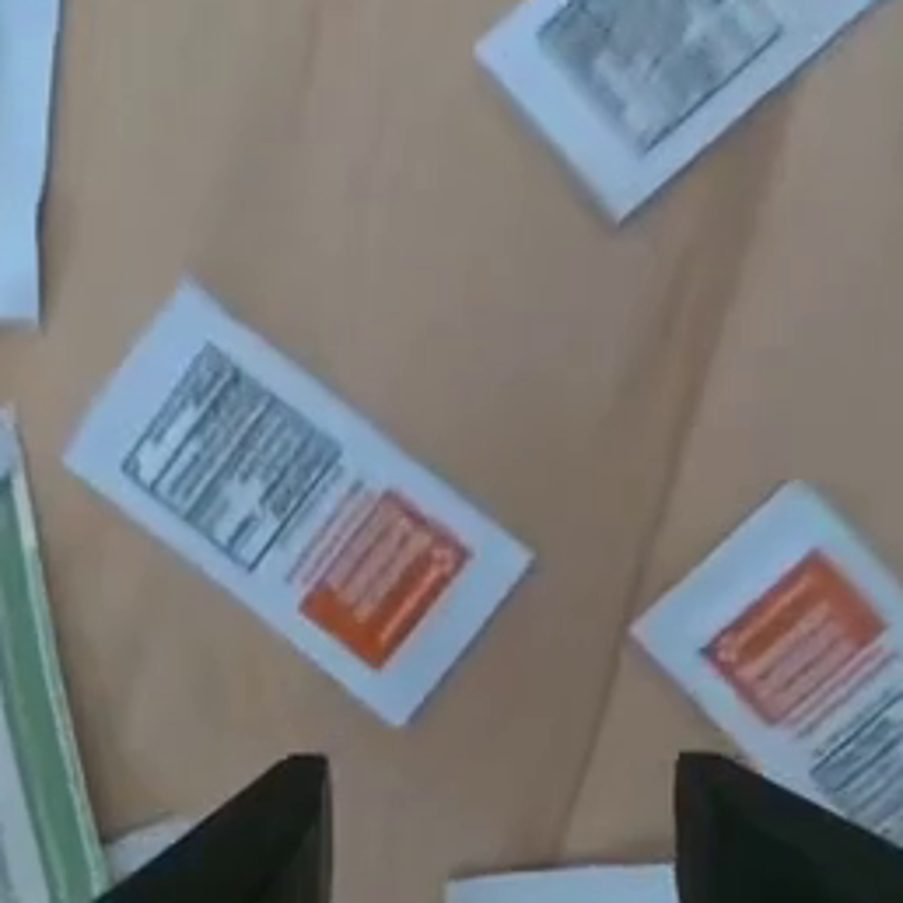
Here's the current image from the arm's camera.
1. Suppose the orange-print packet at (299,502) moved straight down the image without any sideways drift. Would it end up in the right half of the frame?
no
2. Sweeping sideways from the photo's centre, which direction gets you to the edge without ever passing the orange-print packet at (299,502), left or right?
right
